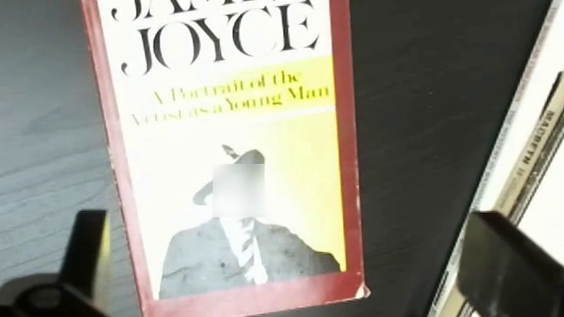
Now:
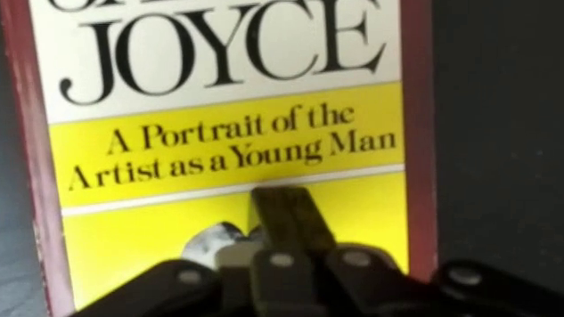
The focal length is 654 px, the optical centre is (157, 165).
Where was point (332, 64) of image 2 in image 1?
[287, 46]
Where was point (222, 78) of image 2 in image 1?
[218, 58]
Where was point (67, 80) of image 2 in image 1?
[124, 63]
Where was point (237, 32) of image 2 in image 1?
[226, 30]
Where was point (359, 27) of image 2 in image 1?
[303, 23]
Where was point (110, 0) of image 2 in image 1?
[148, 15]
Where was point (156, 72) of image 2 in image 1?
[177, 56]
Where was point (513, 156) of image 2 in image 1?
[412, 95]
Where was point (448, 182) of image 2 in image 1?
[368, 113]
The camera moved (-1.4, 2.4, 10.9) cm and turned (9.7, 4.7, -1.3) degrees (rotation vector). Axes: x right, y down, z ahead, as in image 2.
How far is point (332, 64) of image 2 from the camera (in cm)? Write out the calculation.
In image 1: (287, 46)
Lens distortion: small
With the camera's turn undone = (287, 46) rotated by (-9.7, -4.7, 1.3) degrees = (232, 161)
Disparity in x = 232 - 332 = -100 px
Pixels from centre = 232 - 157 = 75 px
Depth = (focal length × move right - pixels from centre × move ahead) / disparity = (654 × (-1.4) - 75 × 10.9) / (-100) = (-915.6 - 817.5) / (-100) = -1733.1 / (-100) = 17.3 cm
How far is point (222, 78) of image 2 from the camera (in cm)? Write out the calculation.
In image 1: (218, 58)
Lens distortion: small
With the camera's turn undone = (218, 58) rotated by (-9.7, -4.7, 1.3) degrees = (165, 171)
Disparity in y = 171 - 78 = 93 px
Pixels from centre = 171 - 165 = 6 px
Depth = (focal length × move down - pixels from centre × move ahead) / disparity = (654 × 2.4 - 6 × 10.9) / 93 = (1569.6 - 65.4) / 93 = 1504.2 / 93 = 16.2 cm
